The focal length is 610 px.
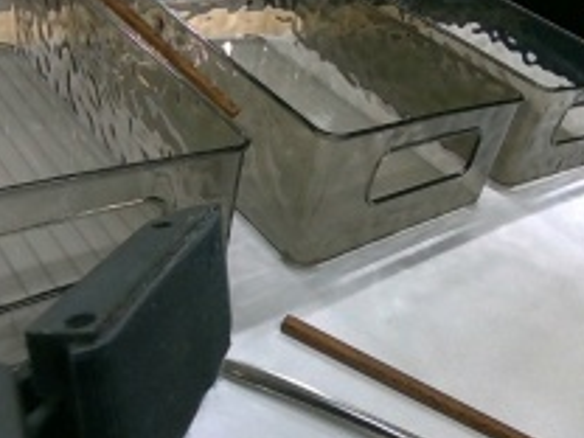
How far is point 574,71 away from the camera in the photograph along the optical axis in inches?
18.36

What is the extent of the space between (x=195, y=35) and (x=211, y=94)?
7.1 cm

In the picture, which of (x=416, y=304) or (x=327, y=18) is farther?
(x=327, y=18)

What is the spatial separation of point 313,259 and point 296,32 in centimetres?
27.6

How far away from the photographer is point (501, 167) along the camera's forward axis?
1.278 ft

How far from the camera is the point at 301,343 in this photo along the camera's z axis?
0.858ft

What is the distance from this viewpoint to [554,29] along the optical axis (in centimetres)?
47.7

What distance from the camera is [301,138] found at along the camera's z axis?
0.861ft

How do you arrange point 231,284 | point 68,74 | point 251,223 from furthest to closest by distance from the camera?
point 68,74 > point 251,223 > point 231,284

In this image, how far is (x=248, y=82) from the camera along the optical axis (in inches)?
11.12

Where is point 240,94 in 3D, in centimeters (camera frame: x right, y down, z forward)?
(-2.3, -5.8, 29.2)

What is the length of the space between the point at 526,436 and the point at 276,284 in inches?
4.99

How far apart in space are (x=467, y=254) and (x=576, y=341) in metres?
0.07

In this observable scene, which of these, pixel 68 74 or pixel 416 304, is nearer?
pixel 416 304

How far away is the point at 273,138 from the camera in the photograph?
0.917 feet

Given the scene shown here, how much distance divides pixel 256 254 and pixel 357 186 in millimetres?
60

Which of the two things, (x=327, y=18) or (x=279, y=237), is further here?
(x=327, y=18)

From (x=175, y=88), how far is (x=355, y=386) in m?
0.14

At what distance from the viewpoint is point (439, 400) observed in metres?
0.24

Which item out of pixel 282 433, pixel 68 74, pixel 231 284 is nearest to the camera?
pixel 282 433

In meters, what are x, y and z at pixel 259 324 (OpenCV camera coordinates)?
(-0.012, 0.044, 0.268)

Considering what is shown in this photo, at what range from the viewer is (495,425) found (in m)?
0.23

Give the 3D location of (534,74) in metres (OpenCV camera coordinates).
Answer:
(0.210, -0.126, 0.498)
